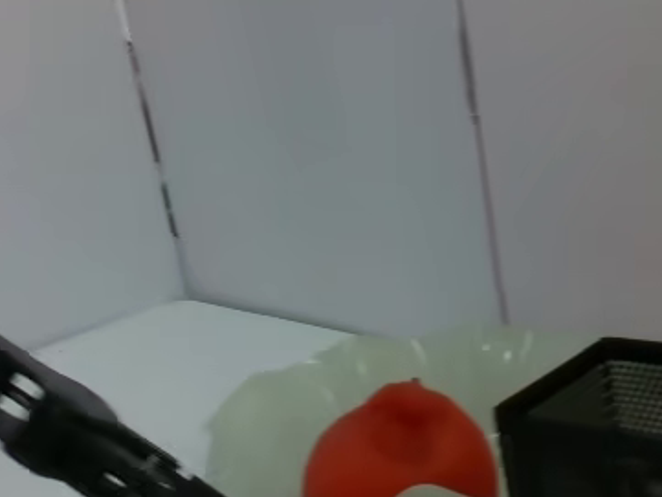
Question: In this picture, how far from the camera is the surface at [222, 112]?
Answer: Looks like 87.5 centimeters.

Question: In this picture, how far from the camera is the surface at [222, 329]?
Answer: Looks like 91.2 centimeters.

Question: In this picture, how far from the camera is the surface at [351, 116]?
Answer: Looks like 75.2 centimeters.

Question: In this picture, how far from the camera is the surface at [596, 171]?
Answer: Looks like 60.7 centimeters.

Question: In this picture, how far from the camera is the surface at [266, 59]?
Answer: Looks like 80.8 centimeters.

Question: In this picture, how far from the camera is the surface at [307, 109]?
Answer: Looks like 78.9 centimeters.

